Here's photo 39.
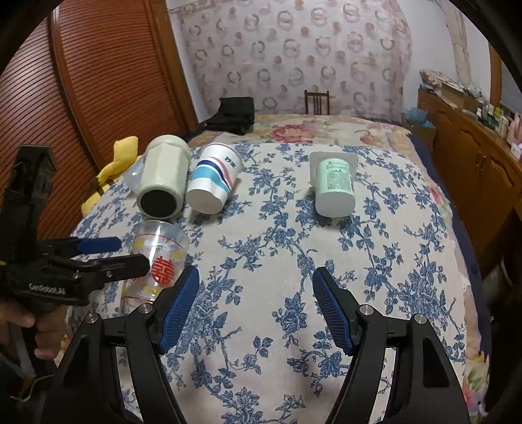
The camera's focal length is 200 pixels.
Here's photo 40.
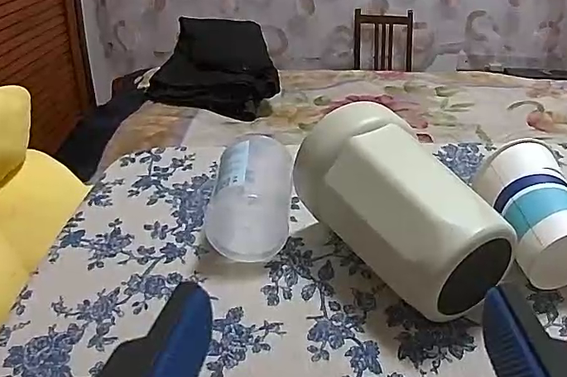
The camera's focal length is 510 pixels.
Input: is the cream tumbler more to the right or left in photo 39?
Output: Left
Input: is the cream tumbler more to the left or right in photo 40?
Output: Right
